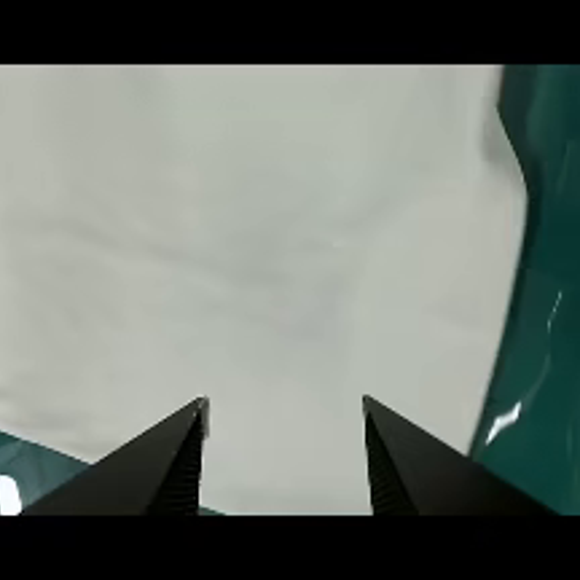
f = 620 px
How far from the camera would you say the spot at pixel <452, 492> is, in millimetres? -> 115
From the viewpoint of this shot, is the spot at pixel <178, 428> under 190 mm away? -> yes
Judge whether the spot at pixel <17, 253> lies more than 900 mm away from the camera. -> no
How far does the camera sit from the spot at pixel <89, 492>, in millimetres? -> 106
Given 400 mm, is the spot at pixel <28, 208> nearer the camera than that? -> yes
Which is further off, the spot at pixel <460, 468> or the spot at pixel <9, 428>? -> spot at pixel <9, 428>
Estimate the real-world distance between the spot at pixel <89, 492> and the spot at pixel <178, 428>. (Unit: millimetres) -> 36
